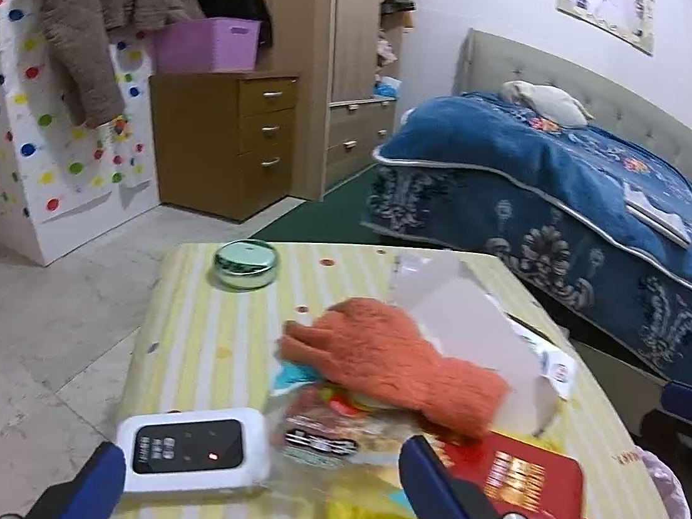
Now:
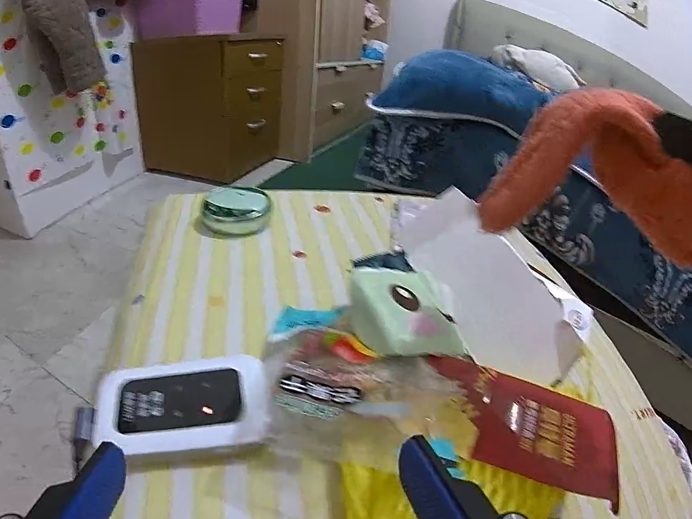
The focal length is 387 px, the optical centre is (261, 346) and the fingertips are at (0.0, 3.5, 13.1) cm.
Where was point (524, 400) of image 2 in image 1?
[495, 451]
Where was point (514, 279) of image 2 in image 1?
[498, 336]
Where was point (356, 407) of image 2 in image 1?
[352, 458]
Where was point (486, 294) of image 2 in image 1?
[473, 350]
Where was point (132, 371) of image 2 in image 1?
[147, 417]
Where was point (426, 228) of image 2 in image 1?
[419, 286]
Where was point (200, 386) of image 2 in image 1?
[207, 434]
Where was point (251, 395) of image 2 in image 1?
[252, 444]
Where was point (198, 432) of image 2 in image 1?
[205, 475]
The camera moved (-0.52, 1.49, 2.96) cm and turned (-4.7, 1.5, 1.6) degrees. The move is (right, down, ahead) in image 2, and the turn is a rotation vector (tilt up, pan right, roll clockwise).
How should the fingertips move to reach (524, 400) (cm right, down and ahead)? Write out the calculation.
Match in image 1: (495, 451)
Lens distortion: too large to triangulate
Depth ≈ 17.8 cm
Right of the camera ≈ 14.7 cm
Down from the camera ≈ 3.0 cm
Offset = (right, down, depth) − fingertips = (14.7, 3.0, 17.8) − (0.0, 3.5, 13.1) = (14.7, -0.5, 4.7) cm
Between the fingers? no
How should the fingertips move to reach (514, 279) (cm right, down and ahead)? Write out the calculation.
Match in image 1: (498, 336)
Lens distortion: too large to triangulate
Depth ≈ 23.5 cm
Right of the camera ≈ 18.5 cm
Down from the camera ≈ -4.9 cm
Offset = (right, down, depth) − fingertips = (18.5, -4.9, 23.5) − (0.0, 3.5, 13.1) = (18.5, -8.4, 10.4) cm
Between the fingers? no
